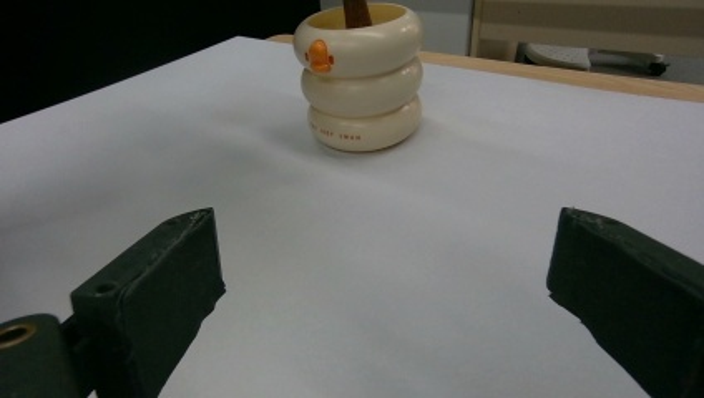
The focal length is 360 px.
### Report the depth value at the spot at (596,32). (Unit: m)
About 1.182 m

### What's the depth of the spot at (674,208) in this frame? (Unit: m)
About 0.222 m

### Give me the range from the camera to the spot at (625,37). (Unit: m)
About 1.146 m

